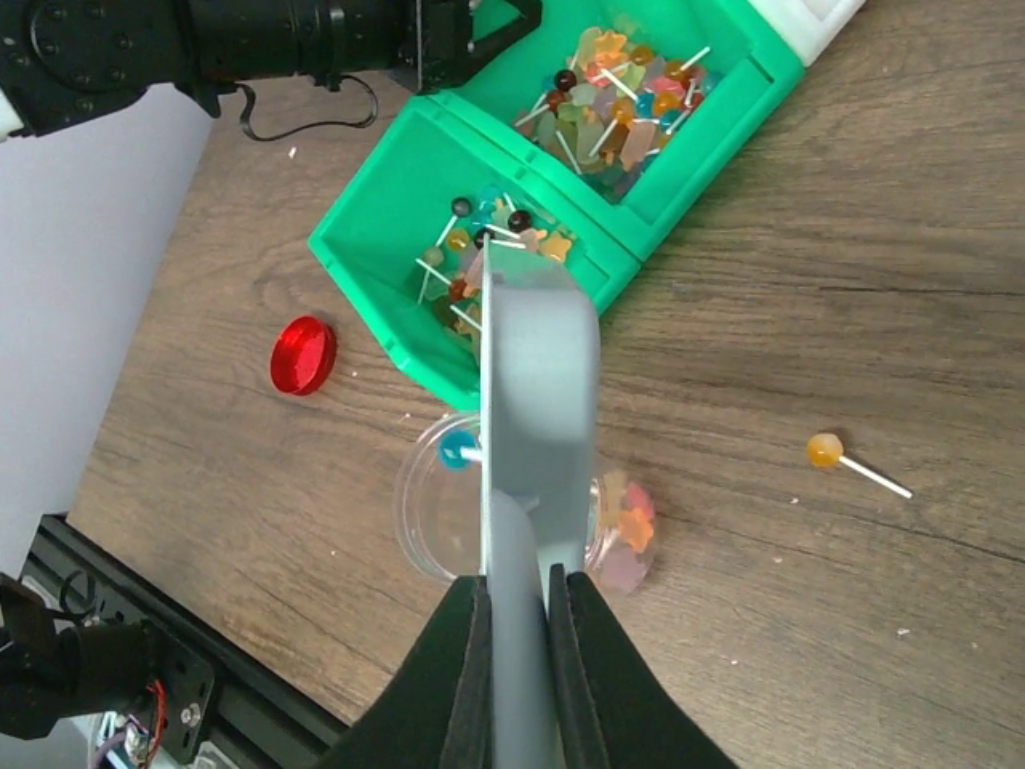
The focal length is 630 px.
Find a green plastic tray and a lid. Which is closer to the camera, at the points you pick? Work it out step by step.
Green plastic tray: at (759, 71), depth ≈ 30.2 cm
Lid: at (308, 345), depth ≈ 51.0 cm
Depths: 30.2 < 51.0
Answer: green plastic tray
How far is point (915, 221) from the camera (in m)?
0.281
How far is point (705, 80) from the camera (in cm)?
35.0
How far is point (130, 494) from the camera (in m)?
0.602
